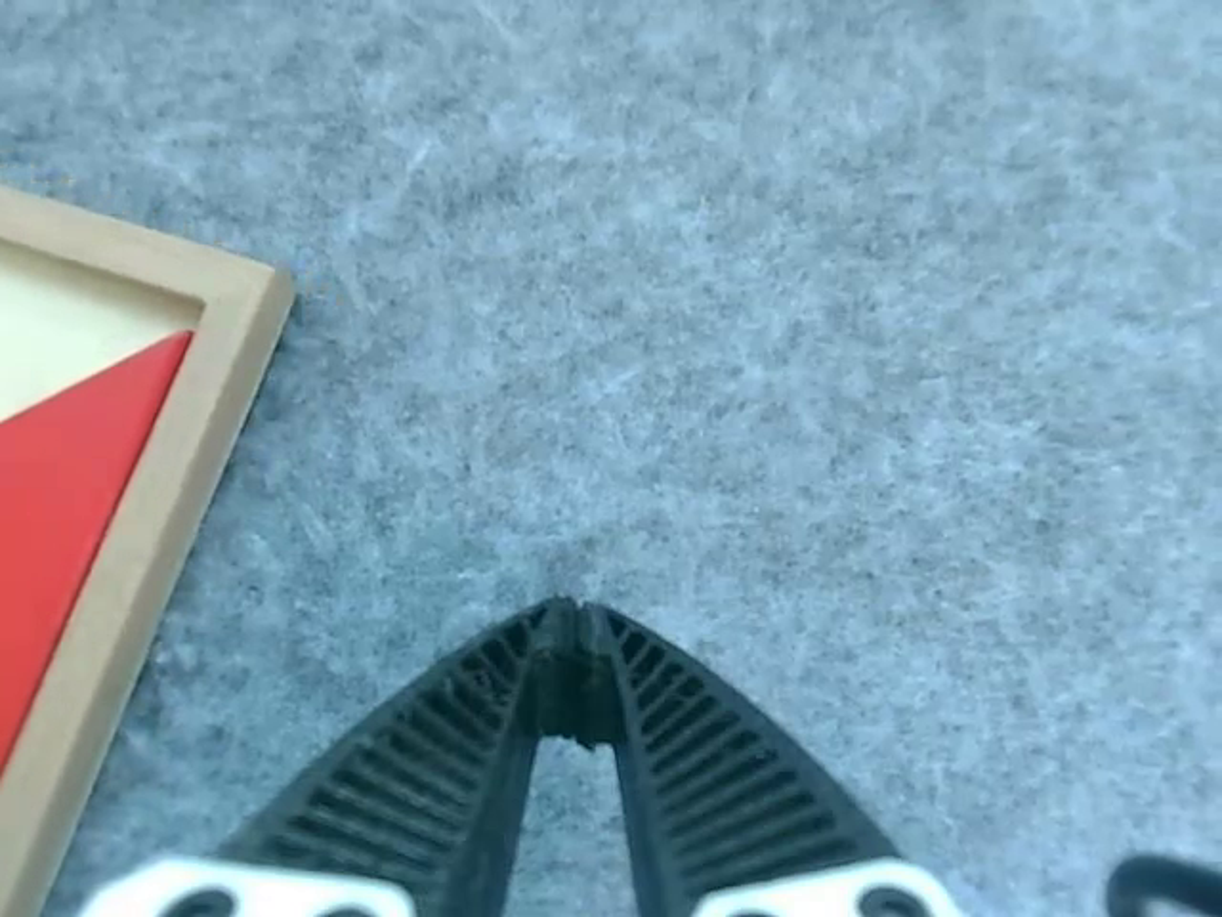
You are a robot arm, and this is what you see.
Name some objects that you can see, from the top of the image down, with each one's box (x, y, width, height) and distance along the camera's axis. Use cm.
- wooden puzzle tray: [0, 187, 292, 730]; 14.7 cm
- red triangle puzzle piece: [0, 332, 191, 438]; 14.4 cm

